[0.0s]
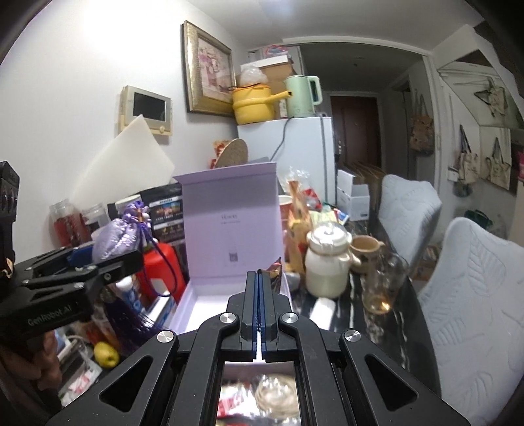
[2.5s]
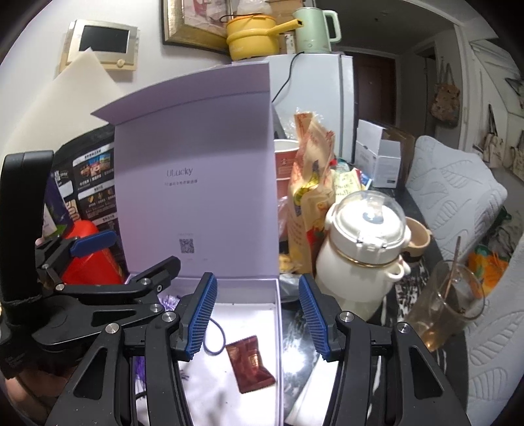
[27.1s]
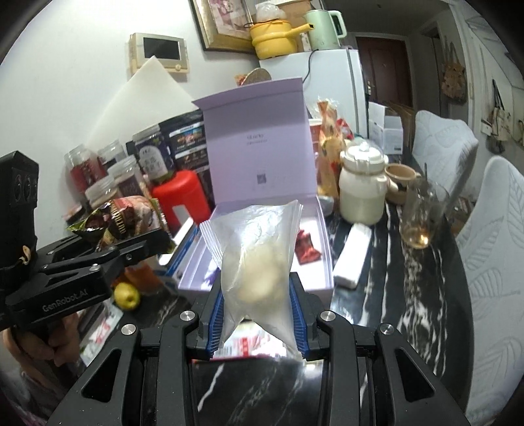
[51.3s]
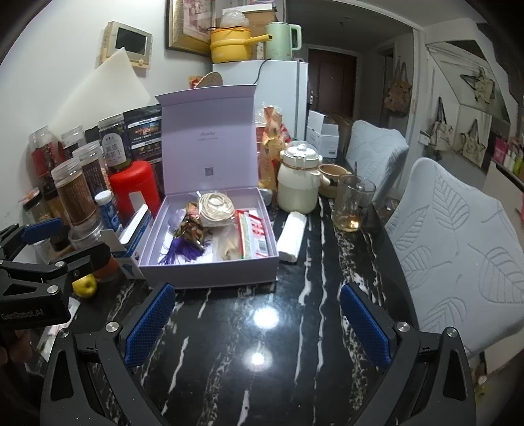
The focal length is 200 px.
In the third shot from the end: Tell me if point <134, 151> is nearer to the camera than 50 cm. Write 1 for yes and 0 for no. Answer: 1
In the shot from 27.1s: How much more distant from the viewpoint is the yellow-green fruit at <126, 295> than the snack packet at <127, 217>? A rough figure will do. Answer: 16 cm
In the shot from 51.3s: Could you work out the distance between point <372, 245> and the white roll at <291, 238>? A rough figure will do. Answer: 19 cm
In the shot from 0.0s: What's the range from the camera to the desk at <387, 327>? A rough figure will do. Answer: 30 cm
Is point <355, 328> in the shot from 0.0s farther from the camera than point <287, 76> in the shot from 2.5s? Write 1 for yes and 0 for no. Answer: 0
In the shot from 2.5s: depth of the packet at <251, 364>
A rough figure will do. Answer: 19 cm
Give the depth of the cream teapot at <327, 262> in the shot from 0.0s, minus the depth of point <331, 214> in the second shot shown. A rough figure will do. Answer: 17 cm
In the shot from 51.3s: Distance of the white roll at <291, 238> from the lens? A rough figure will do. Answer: 38 cm
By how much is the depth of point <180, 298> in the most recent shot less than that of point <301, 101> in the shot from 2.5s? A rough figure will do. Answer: 40 cm
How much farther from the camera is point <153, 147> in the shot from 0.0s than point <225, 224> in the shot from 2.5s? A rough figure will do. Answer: 33 cm
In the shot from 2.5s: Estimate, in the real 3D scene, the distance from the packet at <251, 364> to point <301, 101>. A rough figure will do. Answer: 84 cm
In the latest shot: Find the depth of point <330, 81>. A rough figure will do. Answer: 283 cm
